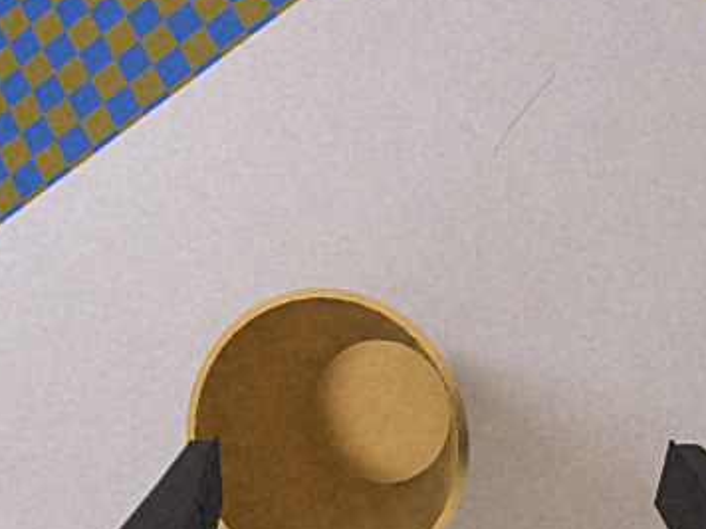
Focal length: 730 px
What's the range from the camera to the cup located at (332, 438) in cm? Digits only. 30.1
For the log: distance between the cup located at (332, 438) and pixel (595, 373) in cm? Digits only. 10.7
Of pixel (336, 181) and pixel (324, 522), which sits deeper in the scene? pixel (336, 181)
Pixel (641, 280) — depth in cm? Digits only. 27.8
distance pixel (572, 421) and pixel (508, 64)
(Unit: cm) Digits only. 14.4
What distance is pixel (310, 306) from the camera at in cm? Digits only. 23.6
